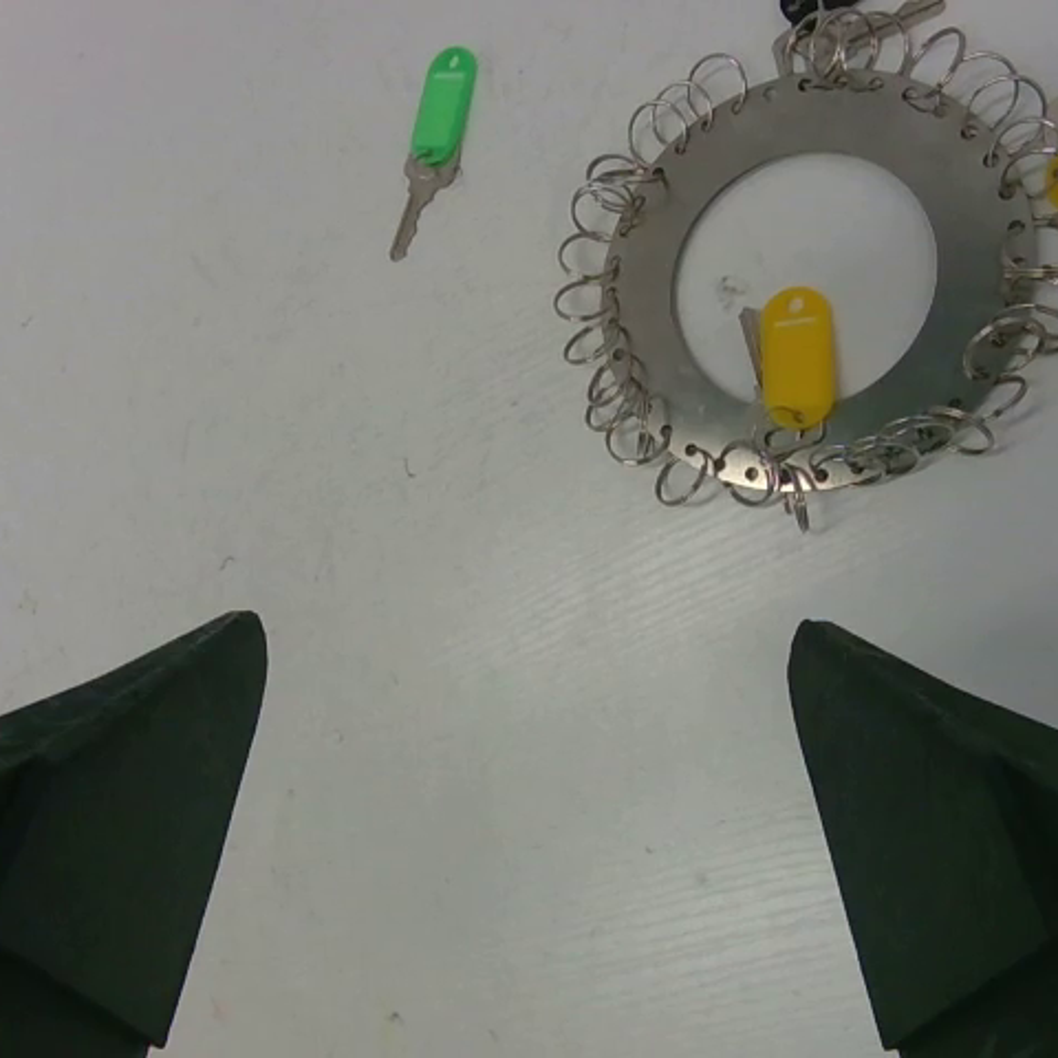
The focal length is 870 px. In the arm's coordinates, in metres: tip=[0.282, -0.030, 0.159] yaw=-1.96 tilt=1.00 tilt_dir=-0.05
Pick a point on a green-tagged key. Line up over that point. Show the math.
Green-tagged key: pixel (430, 150)
Going straight down, the gripper lands at: (749, 604)
Offset right in the picture ~ -0.126 m
Offset up in the picture ~ 0.180 m
Picture right, in the arm's axes = (cos(yaw), sin(yaw)) = (cos(-1.96), sin(-1.96)) = (-0.379, -0.925)
Picture up, in the arm's axes = (-sin(yaw), cos(yaw)) = (0.925, -0.379)
Move = offset right * picture right + offset up * picture up = -0.126 * (-0.379, -0.925) + 0.180 * (0.925, -0.379) = (0.214, 0.048) m
Goal = tip + move = (0.282, -0.030) + (0.214, 0.048) = (0.496, 0.018) m
Length of the move = sqrt(0.214**2 + 0.048**2) = 0.219 m
Lined up already (within 0.02 m)? 0.219 >= 0.02, so no
